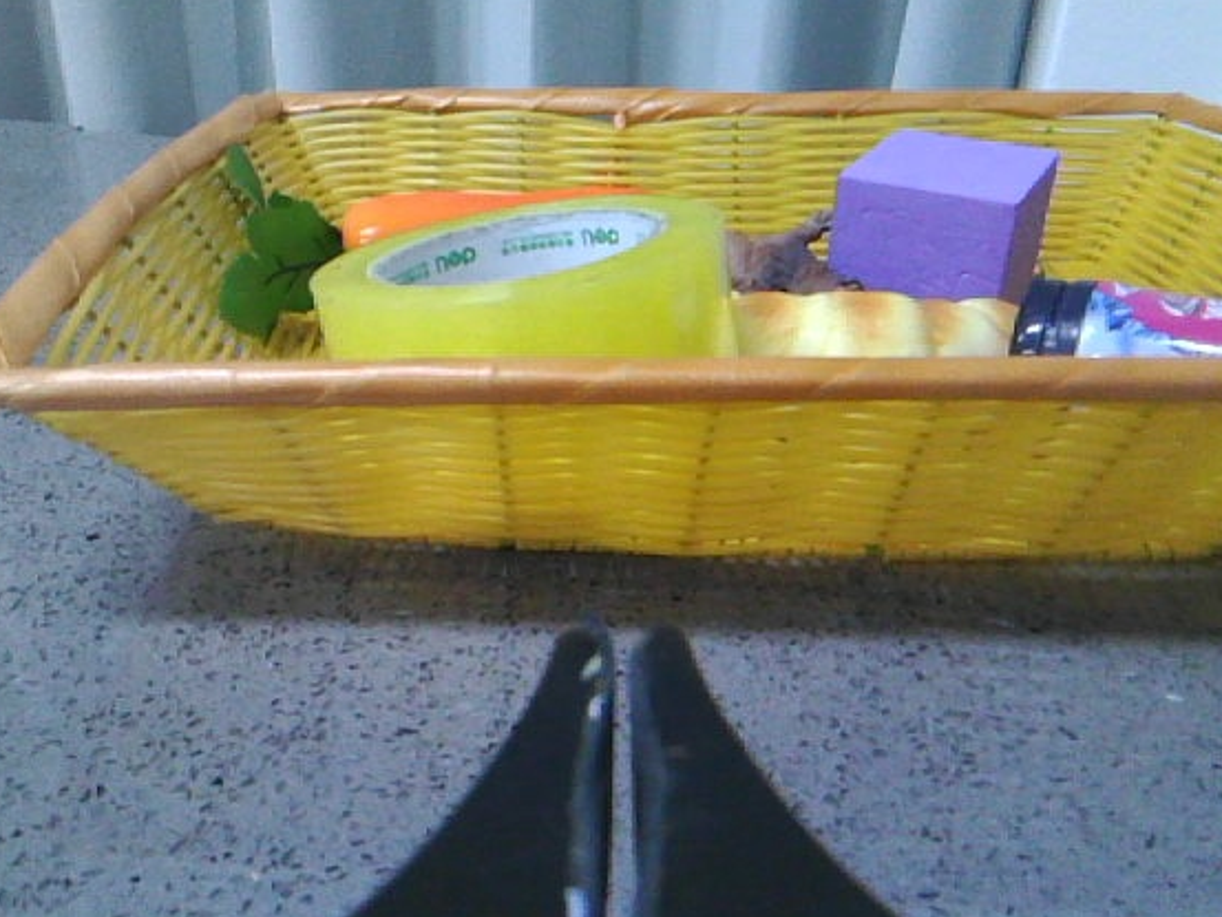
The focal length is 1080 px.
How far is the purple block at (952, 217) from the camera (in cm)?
37.7
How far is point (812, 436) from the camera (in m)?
0.228
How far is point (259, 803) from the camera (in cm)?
20.5
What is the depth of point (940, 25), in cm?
60.1
